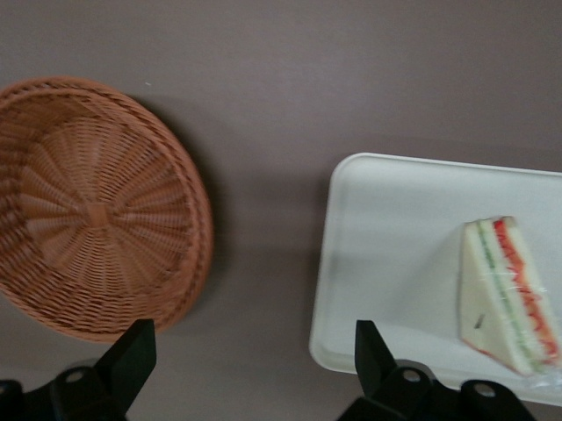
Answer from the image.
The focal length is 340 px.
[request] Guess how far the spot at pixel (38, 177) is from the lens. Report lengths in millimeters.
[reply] Approximately 395 mm
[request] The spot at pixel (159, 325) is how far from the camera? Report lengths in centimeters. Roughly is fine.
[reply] Approximately 38 cm
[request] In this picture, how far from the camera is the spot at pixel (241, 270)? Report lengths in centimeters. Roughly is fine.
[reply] Approximately 41 cm
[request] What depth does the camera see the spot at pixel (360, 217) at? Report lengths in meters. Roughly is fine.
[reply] Approximately 0.37 m
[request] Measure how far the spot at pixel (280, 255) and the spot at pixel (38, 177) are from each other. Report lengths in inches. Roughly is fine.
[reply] Approximately 12 in
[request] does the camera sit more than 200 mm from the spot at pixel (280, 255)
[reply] Yes
